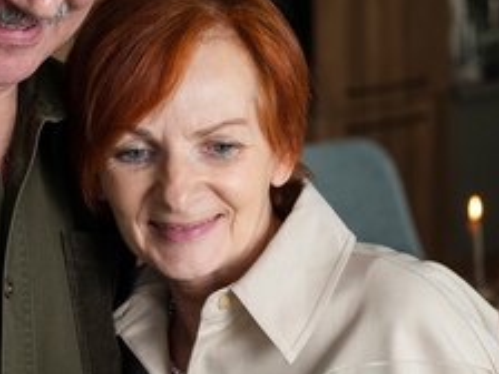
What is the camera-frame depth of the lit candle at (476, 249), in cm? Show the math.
Edges: (474, 193), (477, 290)
Real size across the line of sight ≈ 16.7 cm
Size in pixels = √((477 - 474)² + (290 - 193)²) = 97 px
Focal length ≈ 1950 px
Depth = focal length · real size / size in pixels = 1950 · 16.7 / 97 = 335.7 cm
